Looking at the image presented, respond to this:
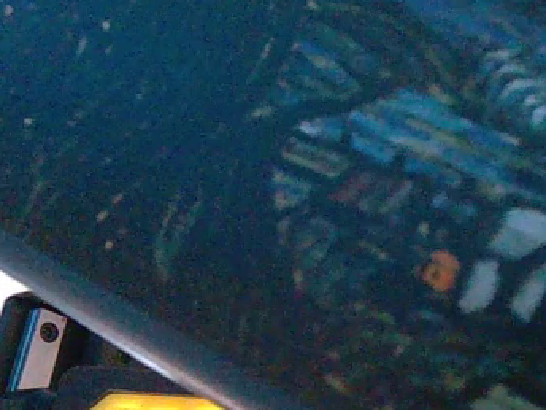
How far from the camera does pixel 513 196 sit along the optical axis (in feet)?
0.216

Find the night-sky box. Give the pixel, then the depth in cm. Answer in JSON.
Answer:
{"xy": [497, 131], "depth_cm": 6.9}

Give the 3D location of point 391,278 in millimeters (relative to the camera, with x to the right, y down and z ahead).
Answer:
(13, 8, 67)

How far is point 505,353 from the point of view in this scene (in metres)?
0.061

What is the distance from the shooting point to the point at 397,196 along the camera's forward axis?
0.230ft

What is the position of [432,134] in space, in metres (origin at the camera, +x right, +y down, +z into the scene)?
(0.018, -0.008, 0.071)

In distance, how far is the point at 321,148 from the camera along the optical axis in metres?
0.075

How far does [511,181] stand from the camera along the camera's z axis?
6.6 centimetres

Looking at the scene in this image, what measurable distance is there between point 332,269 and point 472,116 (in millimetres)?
24

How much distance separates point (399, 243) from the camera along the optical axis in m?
0.068

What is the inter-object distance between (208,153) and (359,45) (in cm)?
2.3

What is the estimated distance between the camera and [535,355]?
5.9 cm

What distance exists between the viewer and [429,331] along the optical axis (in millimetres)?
64
